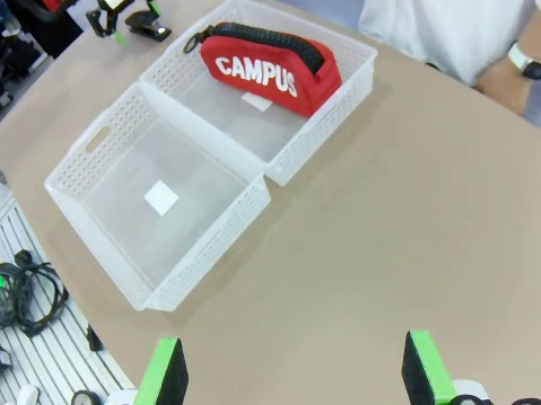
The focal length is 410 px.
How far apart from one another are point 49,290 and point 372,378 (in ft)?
2.14

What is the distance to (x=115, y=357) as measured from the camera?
0.49m

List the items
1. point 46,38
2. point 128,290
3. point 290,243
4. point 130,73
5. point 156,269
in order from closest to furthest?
1. point 128,290
2. point 290,243
3. point 156,269
4. point 130,73
5. point 46,38

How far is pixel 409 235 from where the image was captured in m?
0.46

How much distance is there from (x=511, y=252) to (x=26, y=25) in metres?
2.05

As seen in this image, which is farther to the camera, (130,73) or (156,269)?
(130,73)

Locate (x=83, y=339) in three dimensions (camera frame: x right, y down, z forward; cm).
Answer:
(-34.8, 24.6, 67.4)

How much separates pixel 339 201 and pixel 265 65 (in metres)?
0.21

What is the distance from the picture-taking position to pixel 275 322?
1.498ft

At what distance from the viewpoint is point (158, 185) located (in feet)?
1.92

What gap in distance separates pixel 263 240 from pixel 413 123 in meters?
0.25

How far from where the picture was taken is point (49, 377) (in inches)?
25.95

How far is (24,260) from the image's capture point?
0.76 metres

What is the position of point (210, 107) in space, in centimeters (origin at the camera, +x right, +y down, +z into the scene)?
(-9.3, -14.7, 62.2)

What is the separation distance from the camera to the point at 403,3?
1.906 feet

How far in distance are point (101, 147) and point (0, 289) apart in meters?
0.45

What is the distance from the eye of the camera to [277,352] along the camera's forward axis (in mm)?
440

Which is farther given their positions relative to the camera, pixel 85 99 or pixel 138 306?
pixel 85 99

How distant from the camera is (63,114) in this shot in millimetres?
745

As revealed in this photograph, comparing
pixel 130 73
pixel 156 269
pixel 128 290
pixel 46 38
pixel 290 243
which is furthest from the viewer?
pixel 46 38

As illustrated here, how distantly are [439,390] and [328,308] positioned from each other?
35.8cm

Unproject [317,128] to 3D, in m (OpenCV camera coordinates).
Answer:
(0.057, -0.091, 0.492)

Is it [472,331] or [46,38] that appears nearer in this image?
[472,331]
